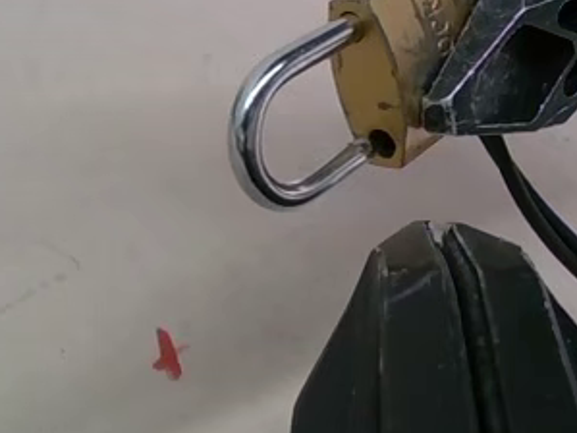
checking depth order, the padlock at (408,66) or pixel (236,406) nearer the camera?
padlock at (408,66)
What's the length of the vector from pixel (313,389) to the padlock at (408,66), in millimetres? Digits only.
47
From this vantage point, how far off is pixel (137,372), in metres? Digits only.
0.201
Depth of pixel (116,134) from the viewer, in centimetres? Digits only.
25.9
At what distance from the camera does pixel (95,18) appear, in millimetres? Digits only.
300
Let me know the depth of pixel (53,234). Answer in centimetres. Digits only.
22.2
